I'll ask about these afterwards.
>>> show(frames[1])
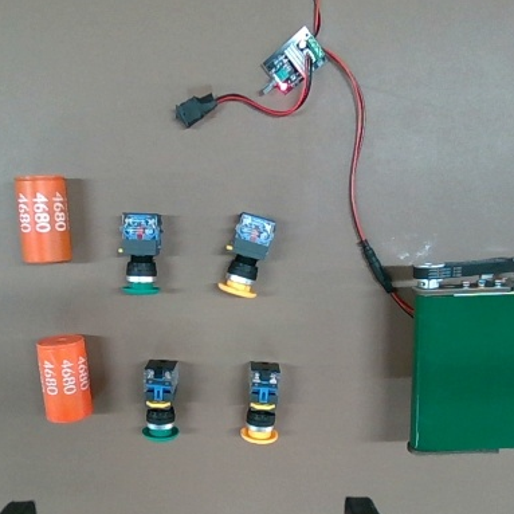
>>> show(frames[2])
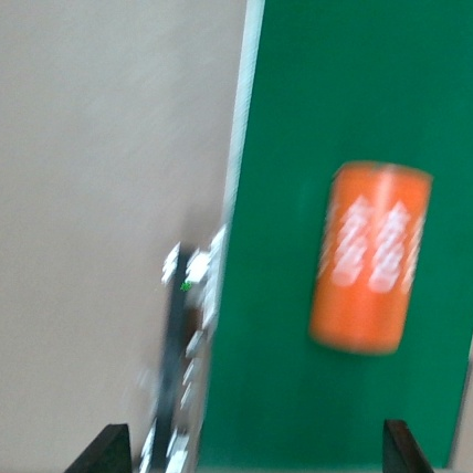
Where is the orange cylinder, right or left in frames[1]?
left
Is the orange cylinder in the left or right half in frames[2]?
right
